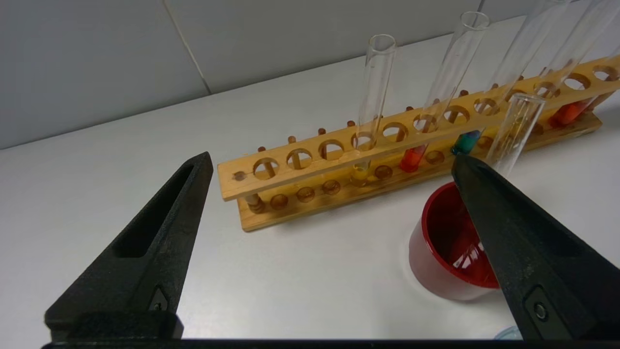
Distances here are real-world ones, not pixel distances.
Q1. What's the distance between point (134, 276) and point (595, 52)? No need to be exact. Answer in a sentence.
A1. The straight-line distance between point (134, 276) and point (595, 52) is 59 cm.

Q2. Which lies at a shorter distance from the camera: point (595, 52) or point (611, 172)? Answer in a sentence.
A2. Point (595, 52) and point (611, 172) differ in depth, and the closer of them is point (611, 172).

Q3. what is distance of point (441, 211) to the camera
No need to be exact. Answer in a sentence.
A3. The image puts point (441, 211) at a depth of 27 cm.

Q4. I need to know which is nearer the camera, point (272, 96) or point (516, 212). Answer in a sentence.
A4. Of point (272, 96) and point (516, 212), the shallower in depth is point (516, 212).

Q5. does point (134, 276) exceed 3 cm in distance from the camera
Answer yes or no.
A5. yes

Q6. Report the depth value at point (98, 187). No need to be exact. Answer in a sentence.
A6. The camera's distance to point (98, 187) comes out to 39 cm.

